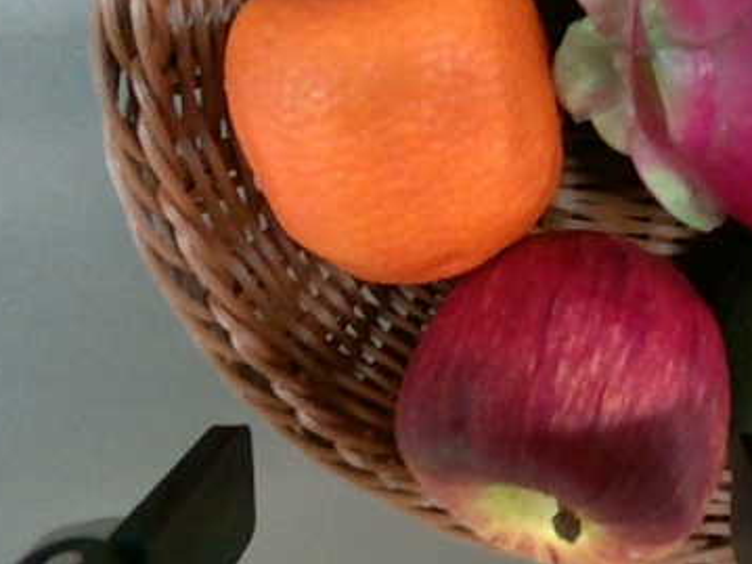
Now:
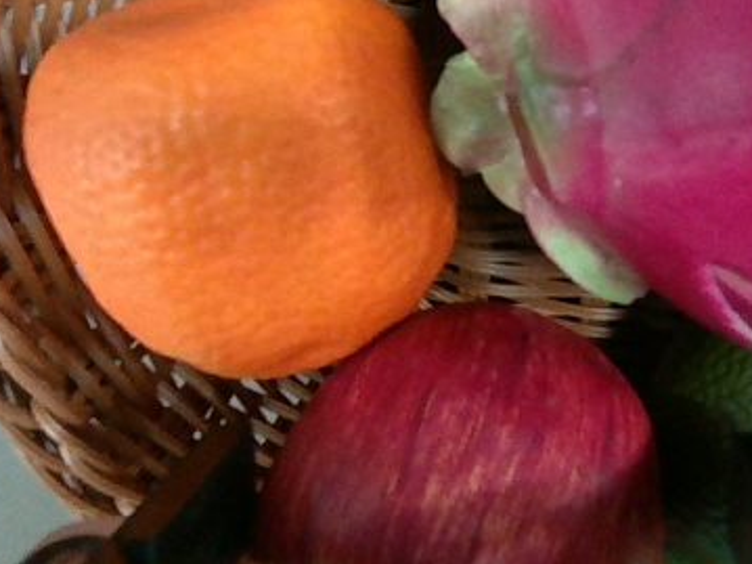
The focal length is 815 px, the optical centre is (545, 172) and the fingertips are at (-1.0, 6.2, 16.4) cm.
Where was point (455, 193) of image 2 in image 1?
[563, 138]
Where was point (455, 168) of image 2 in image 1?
[569, 116]
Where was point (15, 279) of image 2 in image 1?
[199, 195]
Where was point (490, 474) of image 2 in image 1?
[606, 361]
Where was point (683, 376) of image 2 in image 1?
[745, 296]
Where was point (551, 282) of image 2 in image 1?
[624, 219]
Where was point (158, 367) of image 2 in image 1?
[299, 278]
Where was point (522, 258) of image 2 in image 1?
[600, 198]
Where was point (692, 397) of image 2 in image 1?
out of view
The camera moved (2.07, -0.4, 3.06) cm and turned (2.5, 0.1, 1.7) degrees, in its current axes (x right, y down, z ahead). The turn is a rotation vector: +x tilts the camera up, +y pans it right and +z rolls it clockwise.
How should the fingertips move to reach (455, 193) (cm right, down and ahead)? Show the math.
In image 1: (563, 138)
Lens distortion: small
With the camera's turn undone = (563, 138) rotated by (-2.5, -0.1, -1.7) degrees = (561, 173)
Disparity in x = 561 − 455 = 106 px
Pixels from centre = 561 − 545 = 16 px
Depth = (focal length × move right − pixels from centre × move ahead) / disparity = (815 × 2.07 − 16 × 3.06) / 106 = (1687.05 − 48.96) / 106 = 1638.09 / 106 = 15.5 cm
Right of the camera = (x − centre x) × depth / focal length = (455 − 545) × 15.5 / 815 = -1.7 cm
Down from the camera = (y − centre y) × depth / focal length = (193 − 172) × 15.5 / 815 = 0.4 cm
From the fingertips = (right, down, depth) − fingertips = (-1.7, 0.4, 15.5) − (-1.0, 6.2, 16.4) = (-0.7, -5.8, -0.9) cm
Would closing now pinch that exact spot? no
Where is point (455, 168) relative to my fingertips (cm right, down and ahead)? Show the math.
In image 1: (569, 116)
Lens distortion: small
With the camera's turn undone = (569, 116) rotated by (-2.5, -0.1, -1.7) degrees = (566, 151)
Disparity in x = 566 − 455 = 111 px
Pixels from centre = 566 − 545 = 21 px
Depth = (focal length × move right − pixels from centre × move ahead) / disparity = (815 × 2.07 − 21 × 3.06) / 111 = (1687.05 − 64.26) / 111 = 1622.79 / 111 = 14.6 cm
Right of the camera = (x − centre x) × depth / focal length = (455 − 545) × 14.6 / 815 = -1.6 cm
Down from the camera = (y − centre y) × depth / focal length = (168 − 172) × 14.6 / 815 = -0.1 cm
From the fingertips = (right, down, depth) − fingertips = (-1.6, -0.1, 14.6) − (-1.0, 6.2, 16.4) = (-0.6, -6.3, -1.8) cm
Would closing now pinch that exact spot? no
